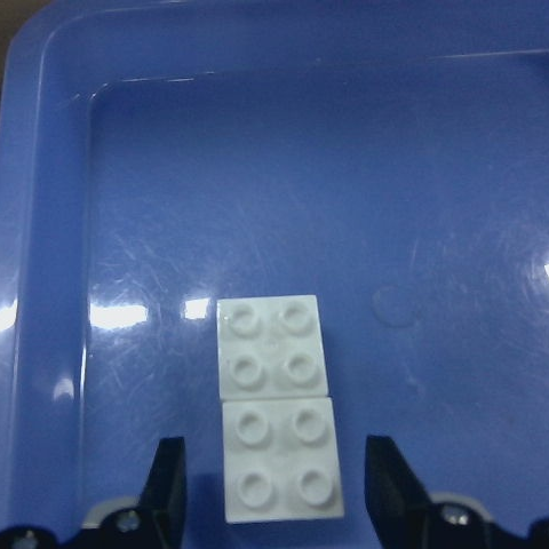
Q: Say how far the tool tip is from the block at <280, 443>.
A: 1.2 cm
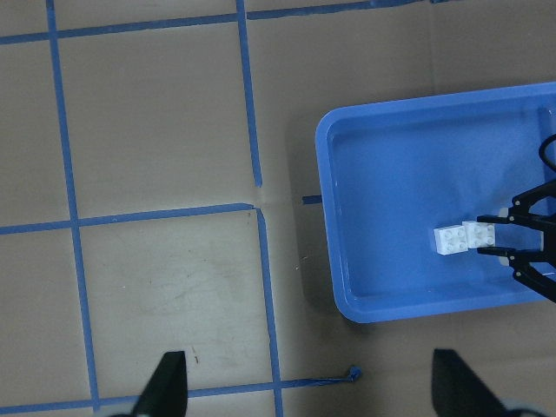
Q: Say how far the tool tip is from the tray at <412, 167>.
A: 41.0 cm
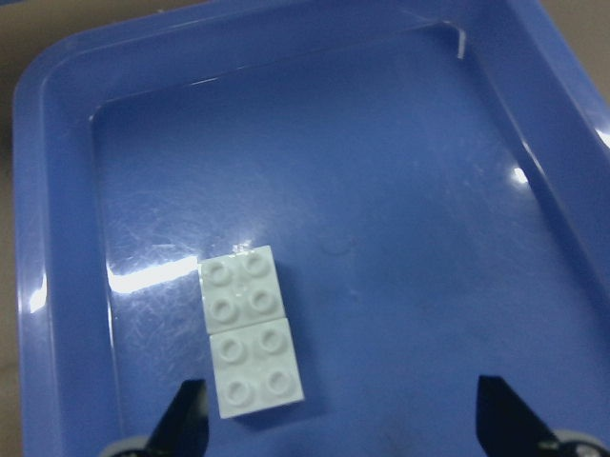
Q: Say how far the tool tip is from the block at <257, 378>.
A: 3.4 cm
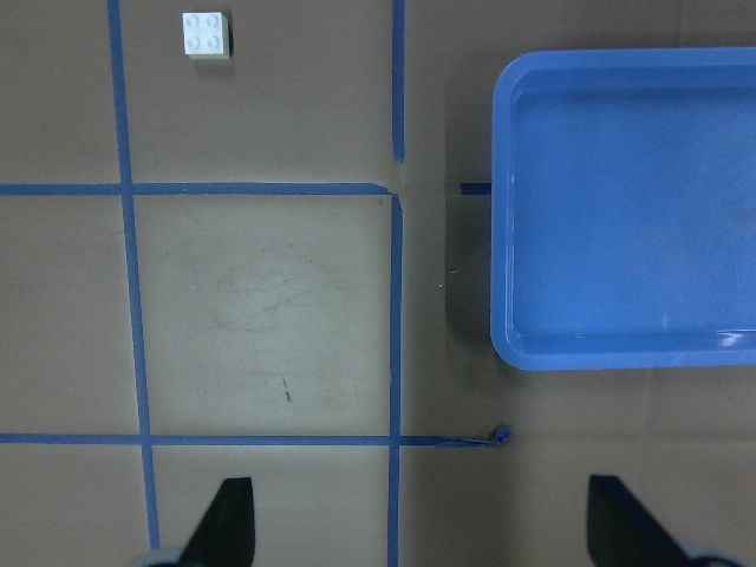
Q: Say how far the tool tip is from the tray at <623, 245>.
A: 40.4 cm
